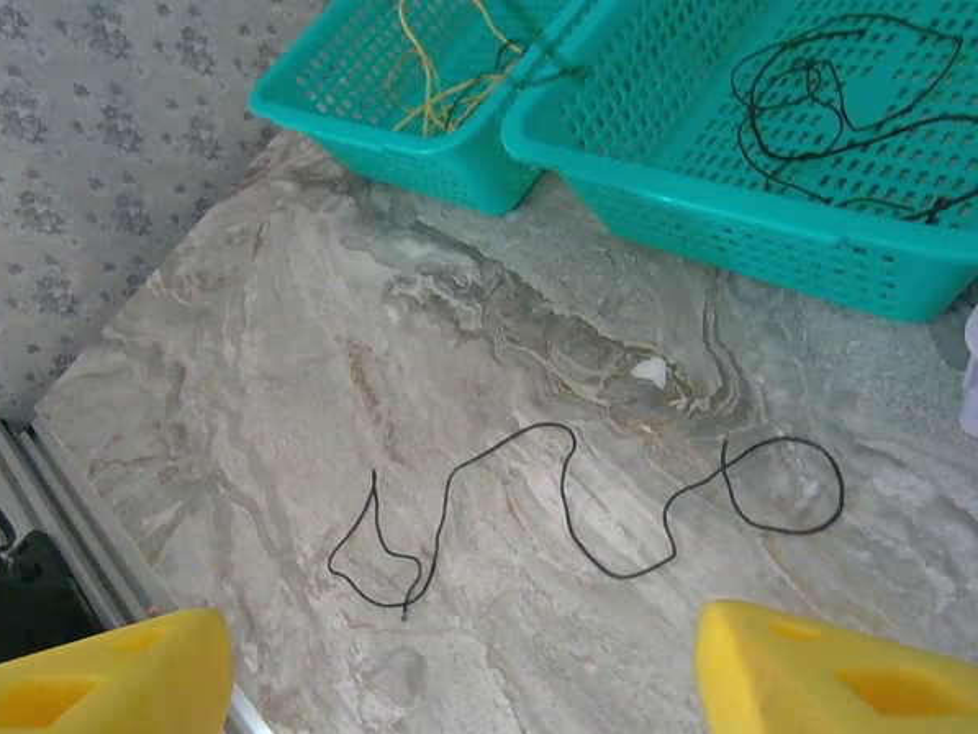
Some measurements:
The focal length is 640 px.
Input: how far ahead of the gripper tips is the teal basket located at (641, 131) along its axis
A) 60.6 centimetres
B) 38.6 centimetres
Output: B
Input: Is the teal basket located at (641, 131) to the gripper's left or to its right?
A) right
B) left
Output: A
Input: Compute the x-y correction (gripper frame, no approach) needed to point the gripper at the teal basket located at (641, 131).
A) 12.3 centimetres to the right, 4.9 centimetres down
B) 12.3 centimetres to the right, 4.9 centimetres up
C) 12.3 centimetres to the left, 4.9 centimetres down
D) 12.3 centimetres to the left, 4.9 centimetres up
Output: B
